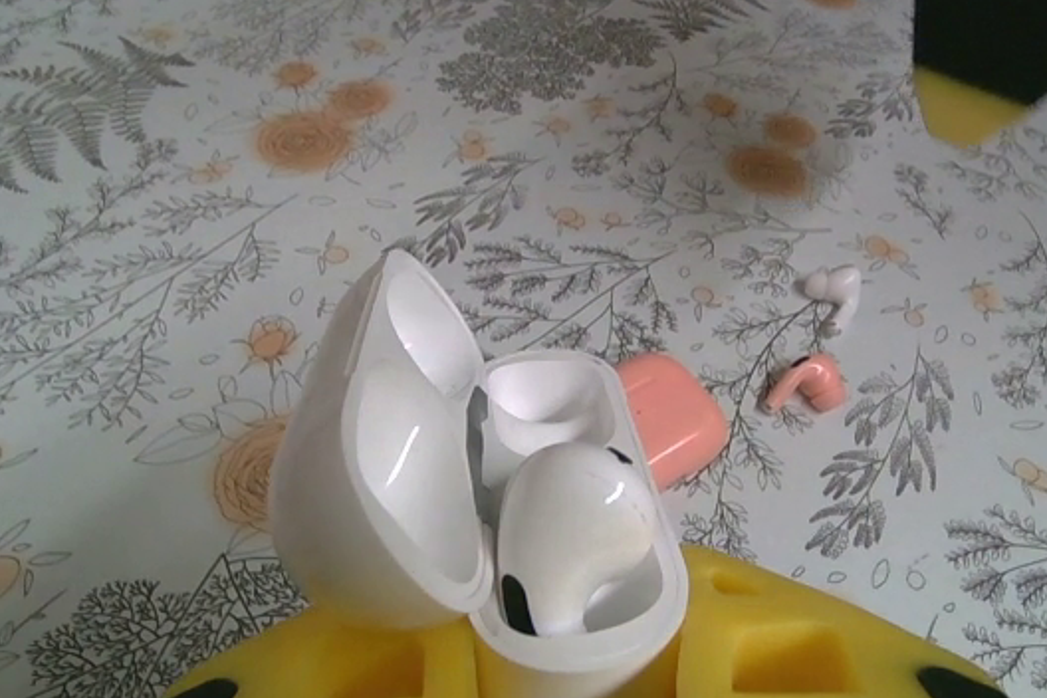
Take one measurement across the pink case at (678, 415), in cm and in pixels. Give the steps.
Physical span ~ 4.1 cm
Opposite edges: (657, 353), (697, 470)
Apparent span = sqrt((697 - 657)**2 + (470 - 353)**2) = 124 px
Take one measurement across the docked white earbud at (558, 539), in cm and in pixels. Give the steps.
Physical span ~ 1.4 cm
Opposite edges: (499, 534), (651, 547)
Apparent span = sqrt((651 - 499)**2 + (547 - 534)**2) = 153 px
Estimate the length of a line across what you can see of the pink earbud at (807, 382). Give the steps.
Physical span ~ 2.5 cm
Opposite edges: (776, 382), (843, 382)
Apparent span = 843 - 776 = 67 px
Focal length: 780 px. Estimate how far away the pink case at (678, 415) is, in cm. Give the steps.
Depth = focal length * physical span / apparent span = 780 * 4.1 / 124 = 25.8 cm
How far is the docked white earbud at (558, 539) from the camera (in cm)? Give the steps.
Depth = focal length * physical span / apparent span = 780 * 1.4 / 153 = 7.1 cm
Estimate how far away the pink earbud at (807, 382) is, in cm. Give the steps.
Depth = focal length * physical span / apparent span = 780 * 2.5 / 67 = 29.1 cm
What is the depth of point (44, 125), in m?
0.34
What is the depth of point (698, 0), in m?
0.49
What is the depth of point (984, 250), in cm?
35.5
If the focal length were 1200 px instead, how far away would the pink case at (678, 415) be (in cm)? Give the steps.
Depth = focal length * physical span / apparent span = 1200 * 4.1 / 124 = 39.7 cm
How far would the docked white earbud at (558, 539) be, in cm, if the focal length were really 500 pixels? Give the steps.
Depth = focal length * physical span / apparent span = 500 * 1.4 / 153 = 4.6 cm
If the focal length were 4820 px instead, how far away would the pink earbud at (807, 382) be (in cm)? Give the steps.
Depth = focal length * physical span / apparent span = 4820 * 2.5 / 67 = 179.9 cm
